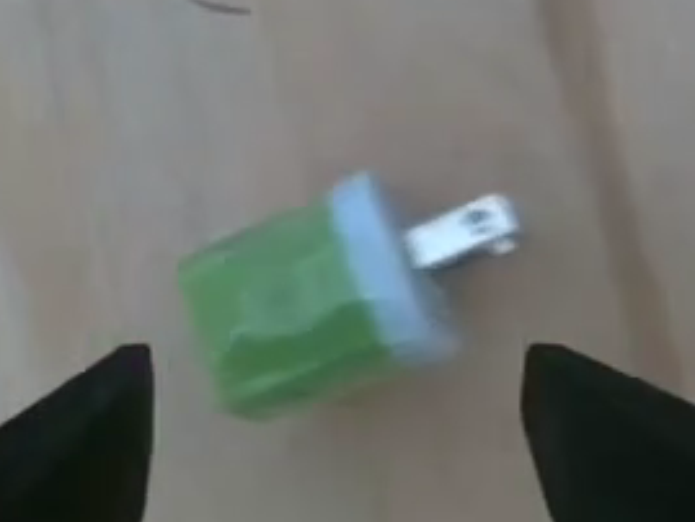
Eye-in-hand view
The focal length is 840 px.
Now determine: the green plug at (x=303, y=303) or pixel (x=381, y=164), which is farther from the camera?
Given the green plug at (x=303, y=303) and pixel (x=381, y=164), the farther one from the lens is pixel (x=381, y=164).

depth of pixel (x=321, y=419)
Along the camera's viewing axis, pixel (x=321, y=419) is 0.146 meters out.

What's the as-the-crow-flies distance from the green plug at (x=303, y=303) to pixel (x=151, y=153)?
The green plug at (x=303, y=303) and pixel (x=151, y=153) are 0.052 meters apart.

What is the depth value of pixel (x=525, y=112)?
The scene depth at pixel (x=525, y=112) is 0.140 meters.

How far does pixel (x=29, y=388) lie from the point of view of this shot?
Pixel (x=29, y=388) appears at a camera distance of 0.160 meters.

